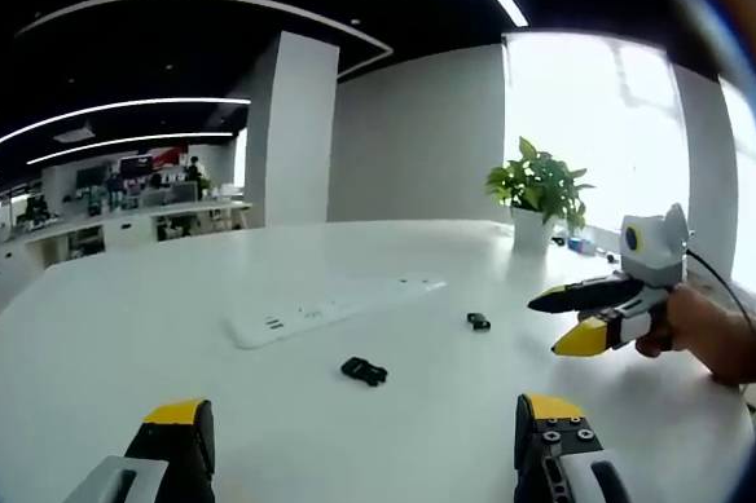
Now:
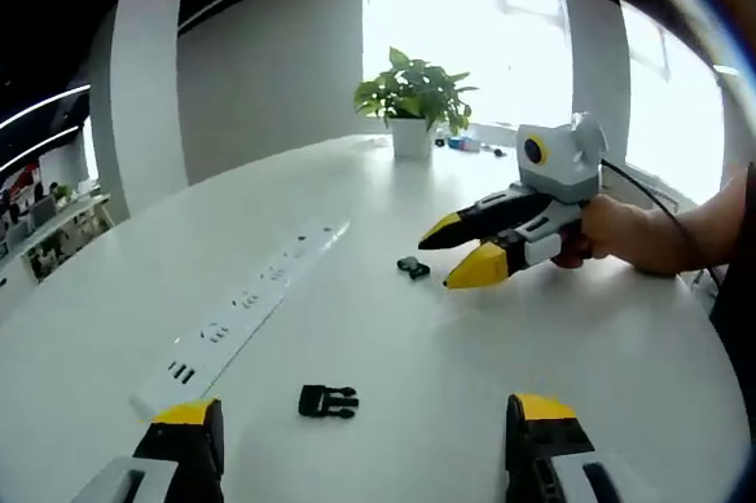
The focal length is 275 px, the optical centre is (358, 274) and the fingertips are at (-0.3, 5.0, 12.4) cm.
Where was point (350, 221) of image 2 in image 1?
[447, 281]
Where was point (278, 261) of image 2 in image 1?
[377, 289]
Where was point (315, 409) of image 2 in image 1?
[352, 371]
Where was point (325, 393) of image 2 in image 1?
[364, 365]
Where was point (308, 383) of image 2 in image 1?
[357, 356]
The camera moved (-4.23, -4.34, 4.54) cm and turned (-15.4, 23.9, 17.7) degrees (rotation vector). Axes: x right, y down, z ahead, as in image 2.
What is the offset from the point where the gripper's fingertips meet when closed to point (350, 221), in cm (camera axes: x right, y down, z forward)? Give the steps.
Match in image 1: (447, 281)
Lens distortion: too large to triangulate
Depth by eye ≈ 34.8 cm
Right of the camera = (x - centre x) · depth / focal length = (350 - 358) · 34.8 / 275 = -1.0 cm
Down from the camera = (y - centre y) · depth / focal length = (221 - 274) · 34.8 / 275 = -6.7 cm
From the fingertips = (right, down, depth) - fingertips = (-1.0, -6.7, 34.8) - (-0.3, 5.0, 12.4) = (-0.7, -11.7, 22.4) cm
Would closing now pinch that exact spot? no
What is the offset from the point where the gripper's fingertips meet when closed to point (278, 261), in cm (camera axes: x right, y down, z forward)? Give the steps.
Match in image 1: (377, 289)
Lens distortion: small
Without the rotation = (377, 289) rotated by (15.4, -23.9, -17.7) degrees = (250, 225)
Disparity in y = 225 - 261 = -36 px
Pixels from centre = 225 - 274 = -49 px
Depth = (focal length · move down - pixels from centre · move ahead) / disparity = (275 · (-4.34) - (-49) · 4.54) / (-36) = (-1193.5 - (-222.46)) / (-36) = -971.04 / (-36) = 27.0 cm
Right of the camera ≈ -8.0 cm
Down from the camera ≈ -1.3 cm
From the fingertips = (right, down, depth) - fingertips = (-8.0, -1.3, 27.0) - (-0.3, 5.0, 12.4) = (-7.7, -6.3, 14.6) cm
Would closing now pinch that exact spot? no
